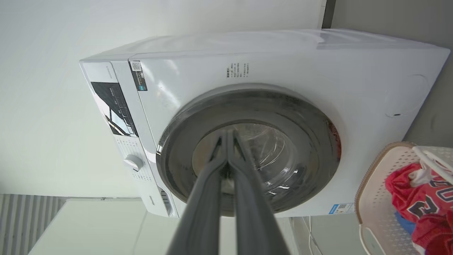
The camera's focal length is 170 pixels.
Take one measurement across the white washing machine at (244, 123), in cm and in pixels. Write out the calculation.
Actual span: about 81.7 cm
Opposite edges: (109, 128), (413, 119)
Apparent span = sqrt((413 - 109)^2 + (128 - 119)^2) = 304 px
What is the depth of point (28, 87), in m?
1.06
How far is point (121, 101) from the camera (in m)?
0.42
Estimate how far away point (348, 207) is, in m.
0.65
